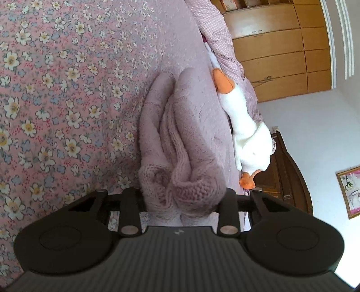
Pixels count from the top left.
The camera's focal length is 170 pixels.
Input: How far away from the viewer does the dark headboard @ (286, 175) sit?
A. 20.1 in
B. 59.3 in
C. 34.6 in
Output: B
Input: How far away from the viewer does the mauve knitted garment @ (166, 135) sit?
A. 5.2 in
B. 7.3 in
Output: A
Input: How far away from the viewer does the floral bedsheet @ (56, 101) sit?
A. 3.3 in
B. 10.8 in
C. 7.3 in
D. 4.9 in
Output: A
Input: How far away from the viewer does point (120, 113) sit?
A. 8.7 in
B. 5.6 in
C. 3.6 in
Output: B
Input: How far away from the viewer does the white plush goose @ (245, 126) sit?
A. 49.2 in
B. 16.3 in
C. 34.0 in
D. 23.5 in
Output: C
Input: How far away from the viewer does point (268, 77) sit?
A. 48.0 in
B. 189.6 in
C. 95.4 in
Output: C
